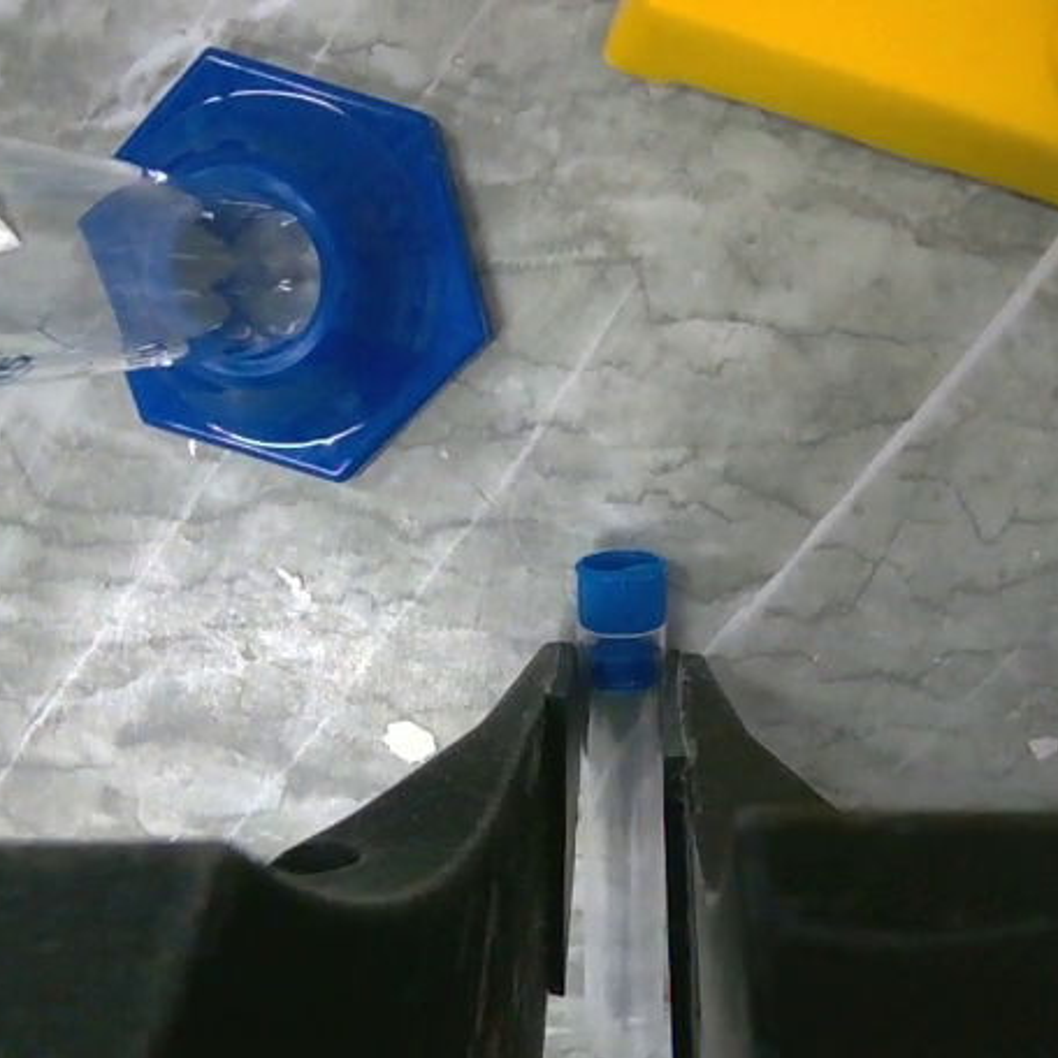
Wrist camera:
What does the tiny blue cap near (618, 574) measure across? 1.3 cm
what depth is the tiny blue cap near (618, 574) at 14.4 cm
